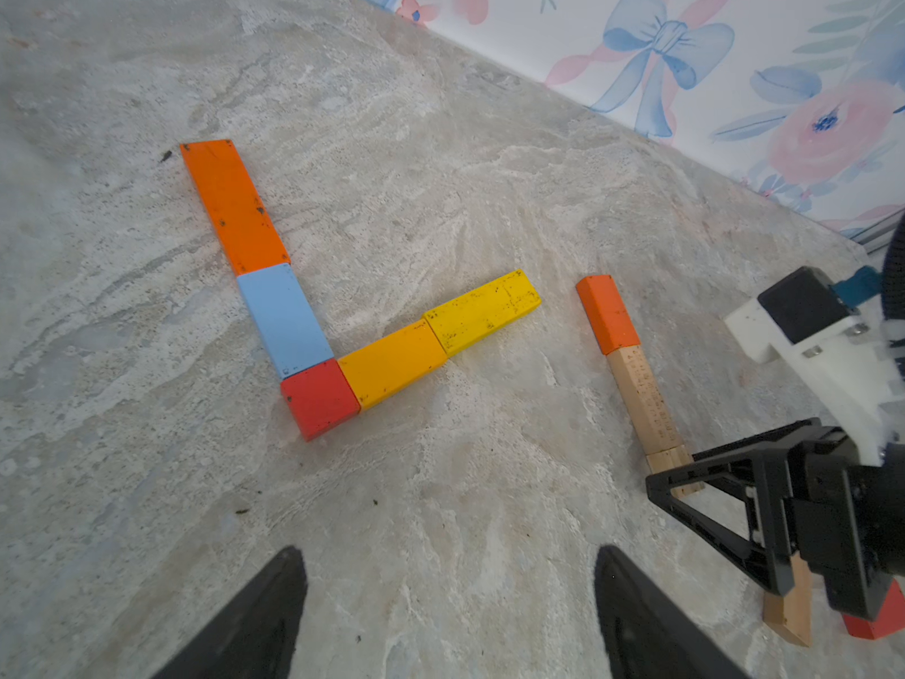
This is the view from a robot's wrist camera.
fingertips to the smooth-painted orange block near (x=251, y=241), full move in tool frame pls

Left: 4.5 in; up: 1.6 in; forward: 6.0 in.

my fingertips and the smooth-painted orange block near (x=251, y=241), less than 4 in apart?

Nope.

